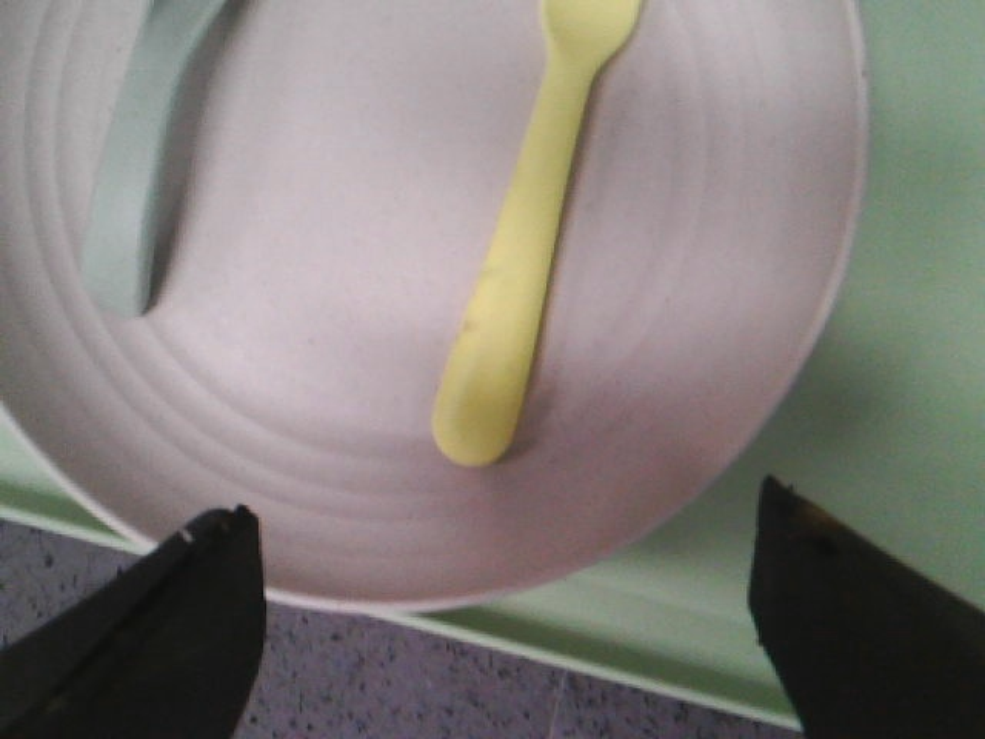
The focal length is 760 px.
the plate at 308,308 horizontal side vs hand: left
TCP centering move for the spoon at 139,170: 0.092 m left / 0.046 m up
the tray at 908,308 horizontal side vs hand: right
sideways offset of the fork at 524,262 from fingertips: 0.006 m right
fingertips to the fork at 524,262 along approach axis: 0.098 m
